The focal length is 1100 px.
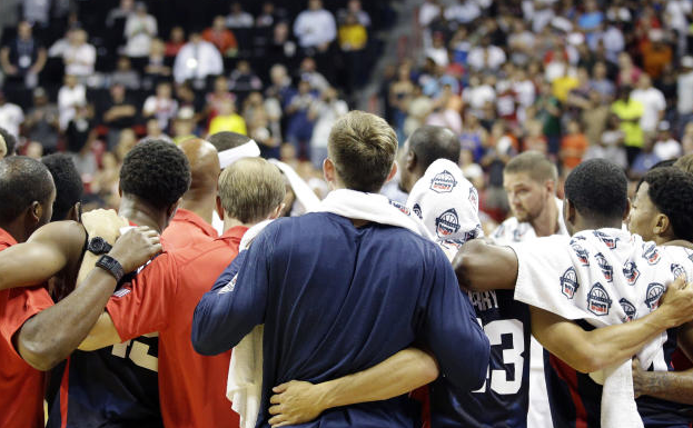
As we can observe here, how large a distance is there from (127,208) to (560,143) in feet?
45.8

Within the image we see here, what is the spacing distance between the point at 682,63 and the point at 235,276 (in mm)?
15896

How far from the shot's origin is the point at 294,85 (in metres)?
19.5

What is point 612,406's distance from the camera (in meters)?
3.87

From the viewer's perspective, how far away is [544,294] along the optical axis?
382cm

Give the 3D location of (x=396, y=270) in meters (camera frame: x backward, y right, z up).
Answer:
(-3.50, 0.16, -0.18)

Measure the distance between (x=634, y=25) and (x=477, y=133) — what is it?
14.9ft

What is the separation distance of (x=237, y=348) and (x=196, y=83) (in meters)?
15.7

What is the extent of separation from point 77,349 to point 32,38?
58.8ft

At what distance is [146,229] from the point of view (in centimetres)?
378

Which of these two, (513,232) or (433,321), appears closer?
(433,321)

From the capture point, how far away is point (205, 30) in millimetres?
20516

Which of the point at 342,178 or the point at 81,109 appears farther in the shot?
the point at 81,109

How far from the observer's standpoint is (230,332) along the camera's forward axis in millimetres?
3460

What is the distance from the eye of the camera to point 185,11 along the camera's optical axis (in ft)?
68.5

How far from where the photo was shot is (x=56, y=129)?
1852 centimetres

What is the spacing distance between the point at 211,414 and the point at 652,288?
1.64 m

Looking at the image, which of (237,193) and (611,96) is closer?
(237,193)

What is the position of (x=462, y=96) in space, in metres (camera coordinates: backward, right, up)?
(-18.63, 1.95, 1.99)

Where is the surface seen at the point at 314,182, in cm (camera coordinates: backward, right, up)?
(-1301, -38, 37)

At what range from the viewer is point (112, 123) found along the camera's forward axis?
1848 cm

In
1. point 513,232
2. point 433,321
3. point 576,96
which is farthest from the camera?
point 576,96

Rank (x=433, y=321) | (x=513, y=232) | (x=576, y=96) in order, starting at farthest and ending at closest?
(x=576, y=96)
(x=513, y=232)
(x=433, y=321)
